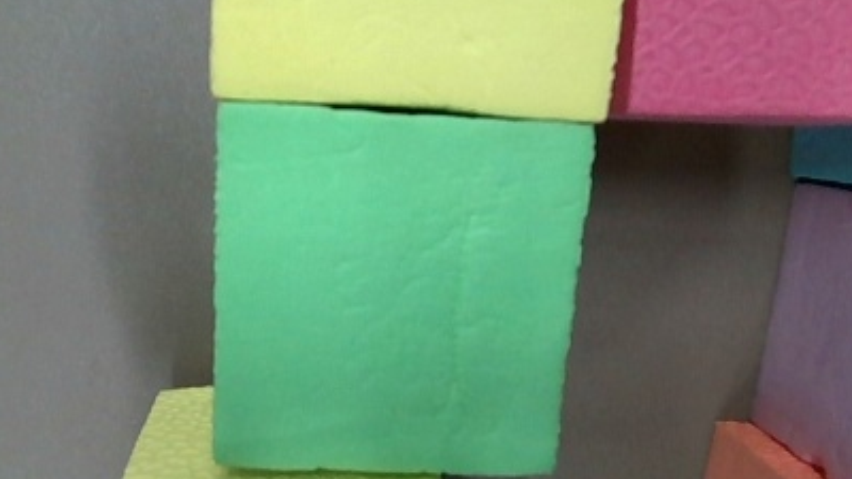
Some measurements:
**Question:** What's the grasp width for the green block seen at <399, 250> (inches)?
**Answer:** 2.3in.

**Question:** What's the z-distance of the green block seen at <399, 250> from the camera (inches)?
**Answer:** 5.1in.

